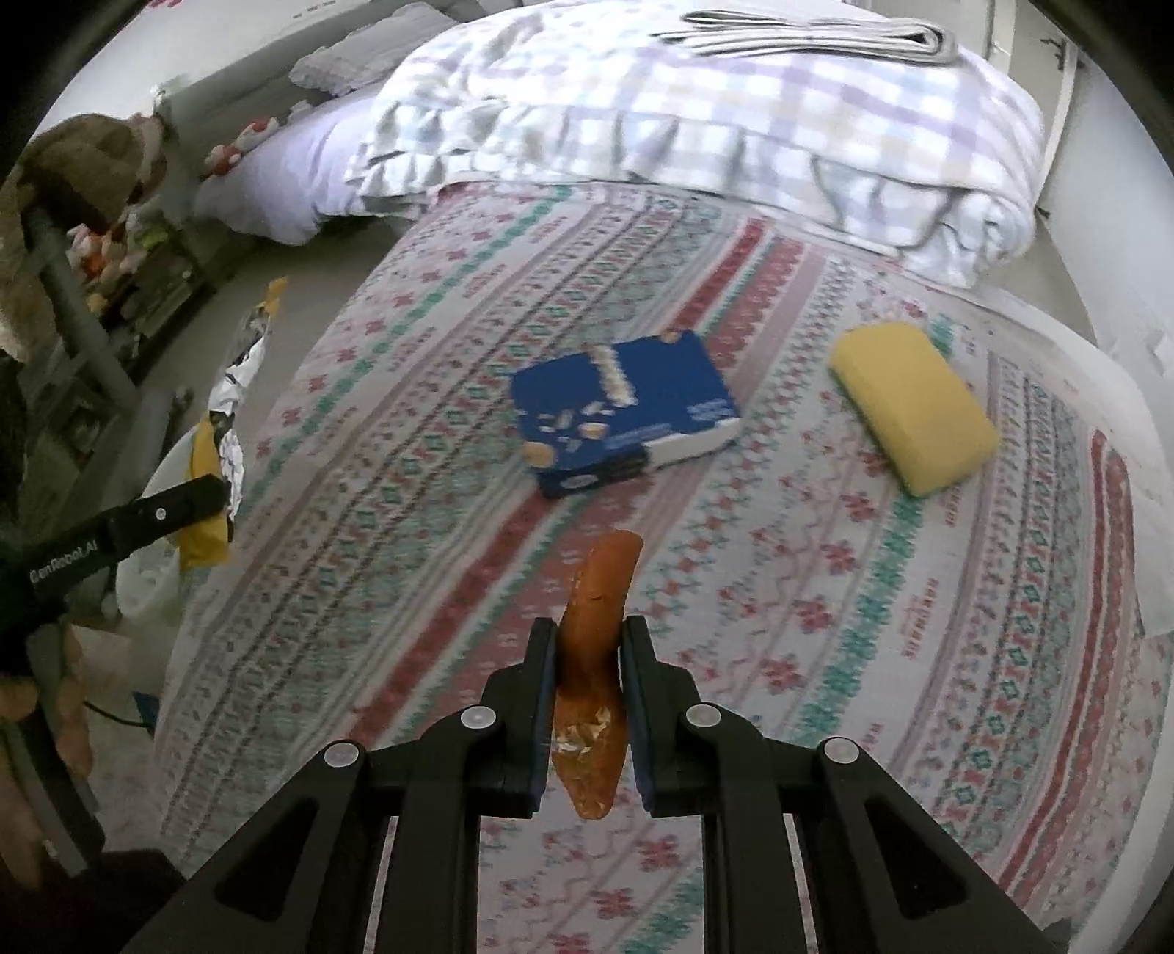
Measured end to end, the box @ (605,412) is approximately 90 millimetres.
